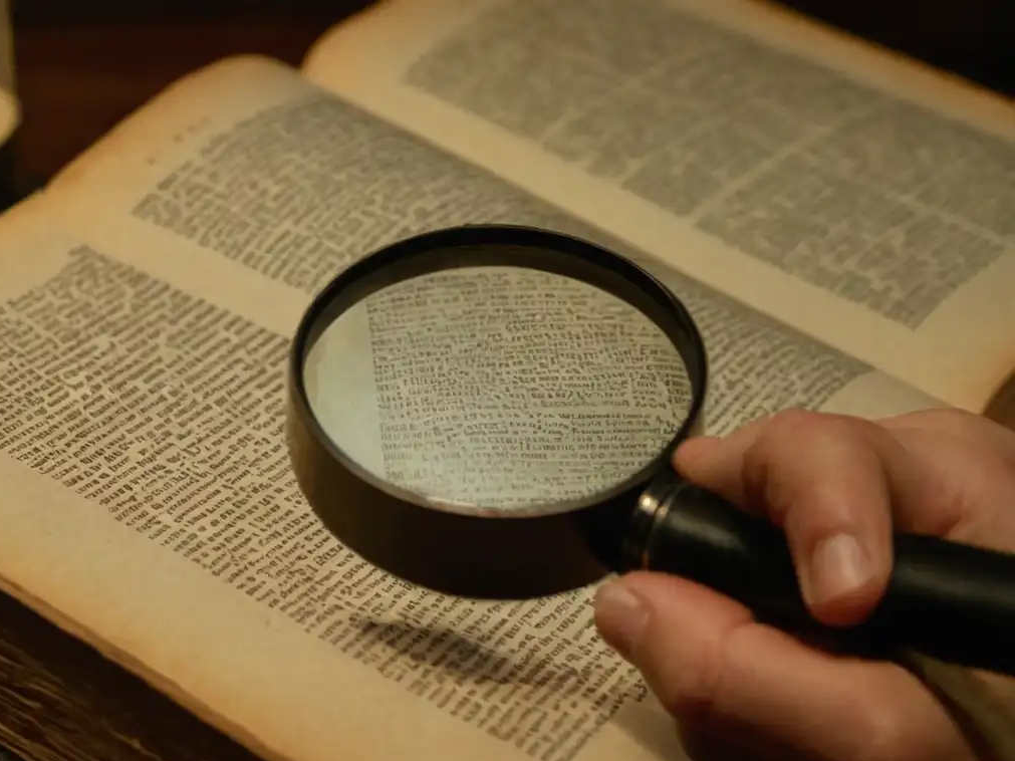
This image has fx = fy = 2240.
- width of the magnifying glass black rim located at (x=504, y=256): 8 cm
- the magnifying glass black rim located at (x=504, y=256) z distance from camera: 44 cm
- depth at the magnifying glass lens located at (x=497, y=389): 45 cm
